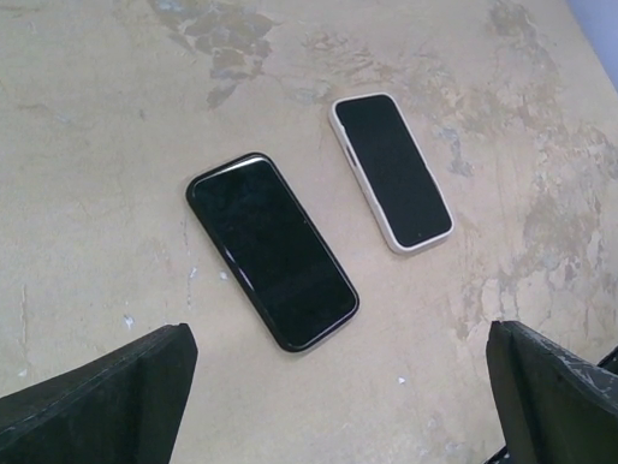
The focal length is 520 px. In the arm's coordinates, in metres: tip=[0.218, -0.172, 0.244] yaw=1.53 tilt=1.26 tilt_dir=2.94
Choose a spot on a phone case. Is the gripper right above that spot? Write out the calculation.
Phone case: pixel (206, 219)
Where the gripper would land: (192, 402)
Error right in the image ≈ -0.009 m, ignoring height (the point only appears right of the landing spot because of the viewpoint)
Error up in the image ≈ 0.127 m
Image right, in the arm's axes = (cos(yaw), sin(yaw)) = (cos(1.53), sin(1.53)) = (0.041, 0.999)
Image up, in the arm's axes = (-sin(yaw), cos(yaw)) = (-0.999, 0.041)
Move = error right · image right + error up · image up = -0.009 · (0.041, 0.999) + 0.127 · (-0.999, 0.041) = (-0.127, -0.004) m
New position = tip + move = (0.218, -0.172) + (-0.127, -0.004) = (0.091, -0.176) m
Distance to move = √((-0.127)² + (-0.004)²) = 0.127 m
Lined up (within 0.02 m)? 0.127 ≥ 0.02, so no
